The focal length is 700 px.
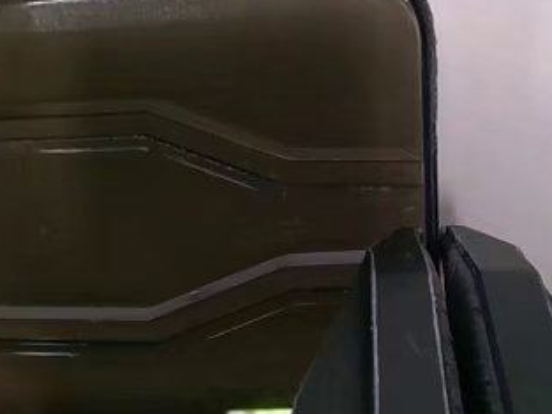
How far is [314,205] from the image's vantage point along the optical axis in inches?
4.05

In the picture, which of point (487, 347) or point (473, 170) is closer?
point (487, 347)

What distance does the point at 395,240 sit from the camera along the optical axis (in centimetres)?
8.3

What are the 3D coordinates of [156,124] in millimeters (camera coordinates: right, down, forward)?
(-18, -13, 109)

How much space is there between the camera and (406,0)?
3.98 inches

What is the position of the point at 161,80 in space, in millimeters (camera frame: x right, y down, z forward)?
(-17, -20, 108)

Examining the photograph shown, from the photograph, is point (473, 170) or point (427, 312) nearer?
point (427, 312)

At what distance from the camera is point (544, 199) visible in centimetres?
10.2

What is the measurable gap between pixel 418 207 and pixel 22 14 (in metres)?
0.07

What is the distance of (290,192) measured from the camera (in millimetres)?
104

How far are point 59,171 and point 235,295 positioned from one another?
35 mm

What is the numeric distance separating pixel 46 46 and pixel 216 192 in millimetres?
37

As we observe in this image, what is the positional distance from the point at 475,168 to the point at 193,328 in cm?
4.9

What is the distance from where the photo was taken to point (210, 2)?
10.6cm

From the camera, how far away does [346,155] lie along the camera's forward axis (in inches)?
3.99

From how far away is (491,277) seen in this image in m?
0.07

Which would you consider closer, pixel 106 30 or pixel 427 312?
pixel 427 312

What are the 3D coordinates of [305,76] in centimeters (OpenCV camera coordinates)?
(0.5, -1.9, 10.2)

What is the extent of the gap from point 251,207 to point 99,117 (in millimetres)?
28

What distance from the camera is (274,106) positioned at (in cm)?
10.3
